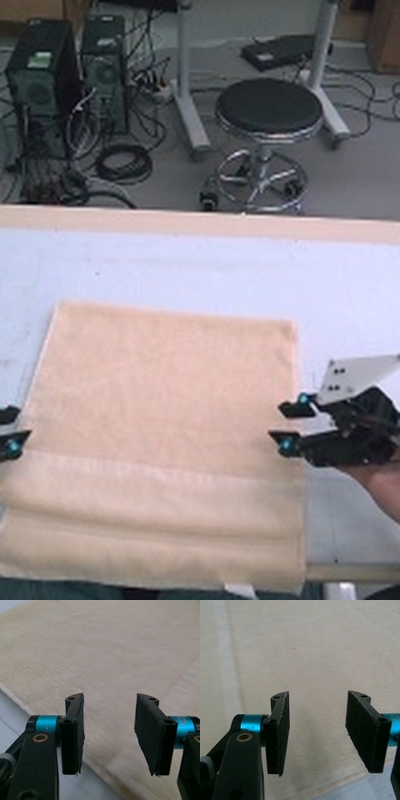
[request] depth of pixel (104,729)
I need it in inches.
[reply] 6.3 in
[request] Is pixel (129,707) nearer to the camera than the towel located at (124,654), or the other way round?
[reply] Pixel (129,707)
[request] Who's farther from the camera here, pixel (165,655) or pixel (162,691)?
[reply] Pixel (165,655)
